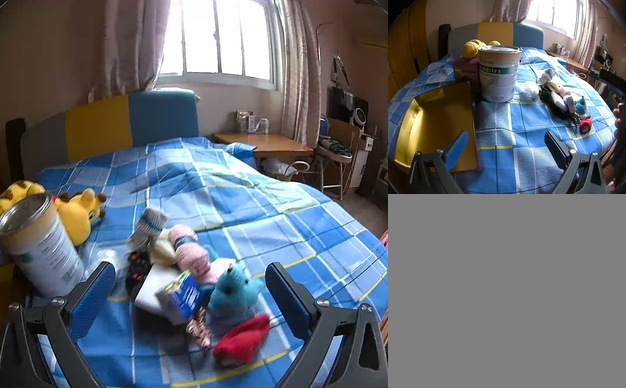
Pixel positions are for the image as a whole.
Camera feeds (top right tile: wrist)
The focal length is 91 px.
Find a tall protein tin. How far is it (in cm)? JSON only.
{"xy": [498, 74], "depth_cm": 22.8}
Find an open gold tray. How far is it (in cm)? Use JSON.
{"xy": [432, 119], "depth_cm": 22.7}
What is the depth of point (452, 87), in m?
0.285
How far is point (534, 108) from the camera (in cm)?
29.1
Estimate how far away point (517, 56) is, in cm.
21.6
